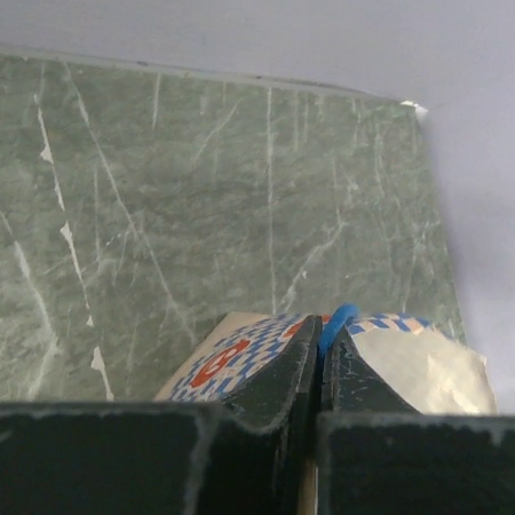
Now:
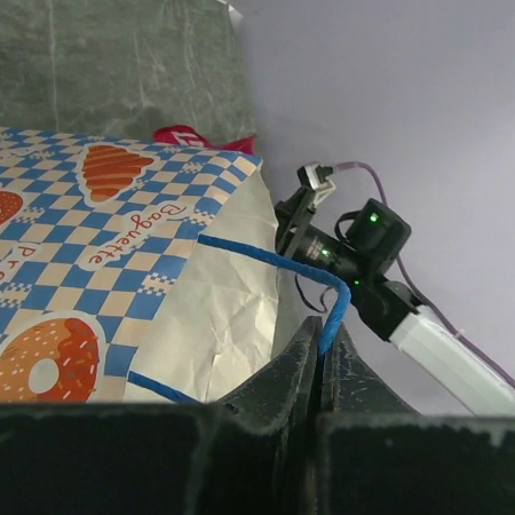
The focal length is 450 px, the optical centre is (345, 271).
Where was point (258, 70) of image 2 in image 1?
[442, 160]
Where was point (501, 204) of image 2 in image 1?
out of view
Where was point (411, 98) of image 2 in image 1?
out of view
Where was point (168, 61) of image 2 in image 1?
[361, 178]
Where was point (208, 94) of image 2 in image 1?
[396, 198]
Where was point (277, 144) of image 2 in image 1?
[462, 232]
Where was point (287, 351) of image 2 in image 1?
on the gripper
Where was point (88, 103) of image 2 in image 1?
[295, 238]
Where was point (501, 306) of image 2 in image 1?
out of view
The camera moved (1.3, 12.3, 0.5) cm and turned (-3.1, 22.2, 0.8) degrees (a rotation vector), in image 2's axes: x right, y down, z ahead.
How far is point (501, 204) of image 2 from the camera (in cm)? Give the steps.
In image 1: out of view, so can't triangulate
Estimated depth: about 74.0 cm
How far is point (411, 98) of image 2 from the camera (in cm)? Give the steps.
In image 1: out of view, so can't triangulate
Estimated depth: about 75.0 cm
